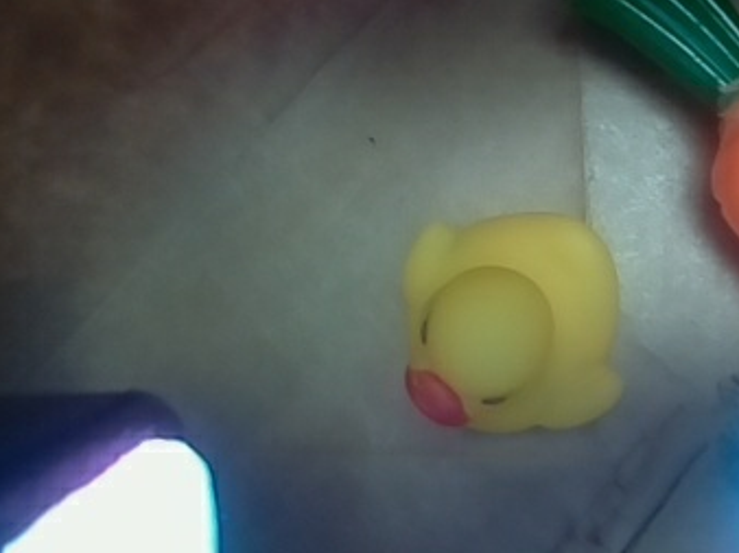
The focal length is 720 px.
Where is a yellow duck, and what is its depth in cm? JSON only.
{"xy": [512, 293], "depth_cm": 9.5}
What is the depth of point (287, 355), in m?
0.122
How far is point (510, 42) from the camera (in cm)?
12.4
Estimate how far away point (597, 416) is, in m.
0.114
